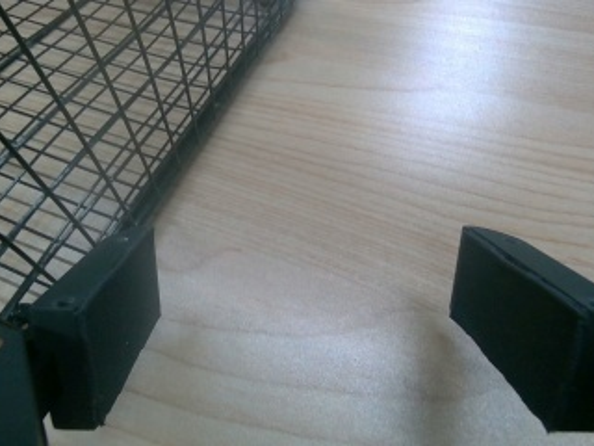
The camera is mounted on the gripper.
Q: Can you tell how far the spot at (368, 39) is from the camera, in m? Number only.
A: 0.181
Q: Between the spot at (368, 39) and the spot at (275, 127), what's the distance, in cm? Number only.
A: 6.7
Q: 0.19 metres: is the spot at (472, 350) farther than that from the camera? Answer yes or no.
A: no
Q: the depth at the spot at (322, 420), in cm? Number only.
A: 9.9
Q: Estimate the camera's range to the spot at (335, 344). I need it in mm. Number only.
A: 109
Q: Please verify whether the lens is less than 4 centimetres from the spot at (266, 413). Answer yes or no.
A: no
